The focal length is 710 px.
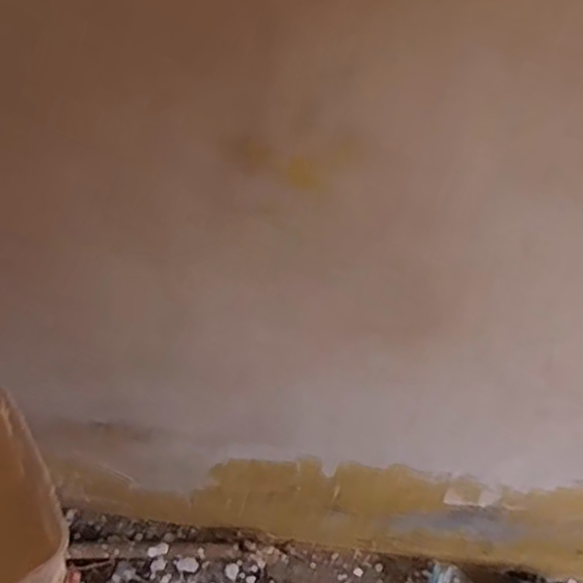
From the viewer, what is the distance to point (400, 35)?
1.242 feet

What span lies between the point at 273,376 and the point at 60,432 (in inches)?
13.92

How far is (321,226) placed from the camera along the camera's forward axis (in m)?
0.53

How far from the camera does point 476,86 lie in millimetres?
404

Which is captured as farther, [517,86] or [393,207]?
[393,207]

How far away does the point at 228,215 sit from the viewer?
53.0 centimetres

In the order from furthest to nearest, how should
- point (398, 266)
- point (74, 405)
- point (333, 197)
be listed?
point (74, 405) > point (398, 266) > point (333, 197)

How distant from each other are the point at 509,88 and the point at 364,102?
0.08 m

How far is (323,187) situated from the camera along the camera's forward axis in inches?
19.34

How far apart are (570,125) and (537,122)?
0.02 metres

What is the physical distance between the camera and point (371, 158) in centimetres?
46.2

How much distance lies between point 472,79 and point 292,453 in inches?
26.54

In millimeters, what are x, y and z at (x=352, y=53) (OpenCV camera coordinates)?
(32, -129, 392)

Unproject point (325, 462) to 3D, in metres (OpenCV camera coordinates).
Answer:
(0.045, 0.234, 0.988)

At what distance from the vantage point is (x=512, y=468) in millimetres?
946

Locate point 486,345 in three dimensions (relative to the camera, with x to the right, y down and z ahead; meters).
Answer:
(0.169, 0.048, 0.647)

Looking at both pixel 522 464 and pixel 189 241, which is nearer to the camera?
pixel 189 241

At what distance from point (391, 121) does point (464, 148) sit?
0.160 feet

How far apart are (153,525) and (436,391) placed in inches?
34.67

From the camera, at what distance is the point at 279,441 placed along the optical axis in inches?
36.68

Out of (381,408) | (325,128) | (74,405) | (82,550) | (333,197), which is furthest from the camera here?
(82,550)

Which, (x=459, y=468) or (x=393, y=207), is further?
(x=459, y=468)

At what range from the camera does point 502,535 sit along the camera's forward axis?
4.035 ft
